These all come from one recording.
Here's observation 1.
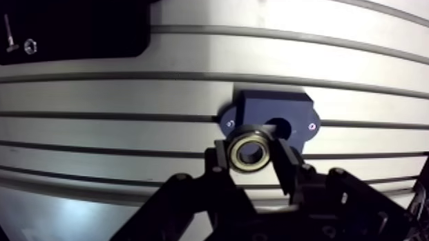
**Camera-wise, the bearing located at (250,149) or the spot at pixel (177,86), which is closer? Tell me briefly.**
Going with the bearing located at (250,149).

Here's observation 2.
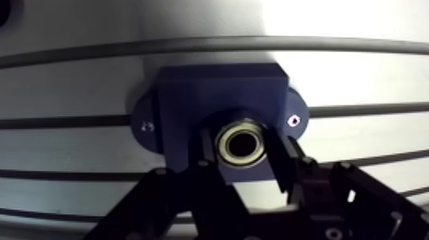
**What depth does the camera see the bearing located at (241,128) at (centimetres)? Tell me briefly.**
I'd estimate 17.3 centimeters.

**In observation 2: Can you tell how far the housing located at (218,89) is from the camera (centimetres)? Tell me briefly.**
About 17.3 centimeters from the camera.

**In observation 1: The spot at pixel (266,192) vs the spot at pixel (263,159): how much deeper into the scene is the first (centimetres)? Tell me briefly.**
That's about 17.5 centimeters.

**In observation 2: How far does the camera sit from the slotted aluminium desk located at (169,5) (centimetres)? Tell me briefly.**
Estimated at 17.1 centimeters.

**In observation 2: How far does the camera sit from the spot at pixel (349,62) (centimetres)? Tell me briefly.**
Roughly 19.7 centimeters.

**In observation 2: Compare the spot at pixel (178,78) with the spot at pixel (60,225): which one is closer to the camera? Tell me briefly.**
Pretty sure it's the spot at pixel (178,78).

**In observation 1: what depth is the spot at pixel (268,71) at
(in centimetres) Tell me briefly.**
Depth: 27.5 centimeters.

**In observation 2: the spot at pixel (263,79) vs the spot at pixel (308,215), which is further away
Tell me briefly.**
The spot at pixel (263,79) is the farther one.

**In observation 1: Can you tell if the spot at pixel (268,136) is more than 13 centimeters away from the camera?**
yes

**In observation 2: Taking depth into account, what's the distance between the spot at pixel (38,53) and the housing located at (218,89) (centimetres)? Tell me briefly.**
Somewhere around 12.5 centimeters.

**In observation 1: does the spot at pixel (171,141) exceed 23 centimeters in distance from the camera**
yes

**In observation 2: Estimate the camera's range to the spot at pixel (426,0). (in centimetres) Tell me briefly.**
It's 17.6 centimeters away.

